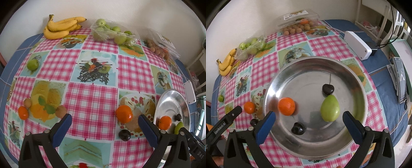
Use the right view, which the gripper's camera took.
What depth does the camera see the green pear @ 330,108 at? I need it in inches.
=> 5.6 in
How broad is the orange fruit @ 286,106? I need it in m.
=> 0.038 m
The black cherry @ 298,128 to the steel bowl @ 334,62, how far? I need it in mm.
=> 171 mm
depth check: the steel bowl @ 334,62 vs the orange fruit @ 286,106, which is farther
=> the steel bowl
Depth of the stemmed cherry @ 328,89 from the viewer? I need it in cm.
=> 16.8 cm
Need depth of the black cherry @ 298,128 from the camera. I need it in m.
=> 0.148 m
